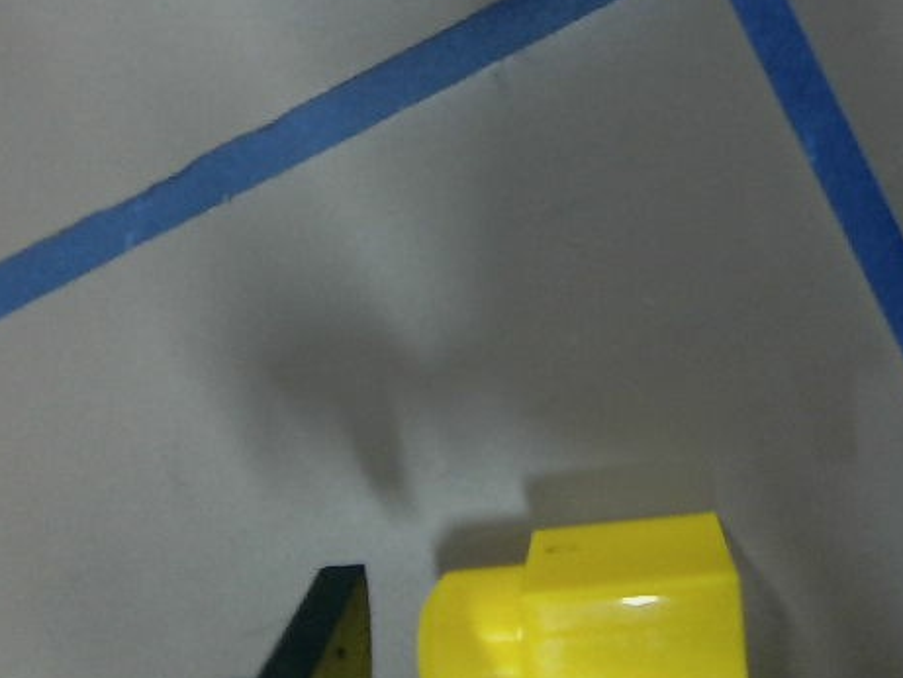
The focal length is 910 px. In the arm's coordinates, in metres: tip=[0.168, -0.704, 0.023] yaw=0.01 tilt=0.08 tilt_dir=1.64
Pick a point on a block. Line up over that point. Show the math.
Block: at (588, 624)
Spot straight below the gripper: (651, 580)
Error right in the picture ≈ -0.011 m
Error up in the picture ≈ -0.005 m
Picture right, in the arm's axes = (cos(yaw), sin(yaw)) = (cos(0.01), sin(0.01)) = (1.000, 0.010)
Picture up, in the arm's axes = (-sin(yaw), cos(yaw)) = (-0.010, 1.000)
Move = error right · picture right + error up · picture up = -0.011 · (1.000, 0.010) + (-0.005) · (-0.010, 1.000) = (-0.011, -0.005) m
New position = tip + move = (0.168, -0.704) + (-0.011, -0.005) = (0.157, -0.709) m
Length of the move = √((-0.011)² + (-0.005)²) = 0.012 m
Lined up already (within 0.02 m)? 0.012 < 0.02, so yes
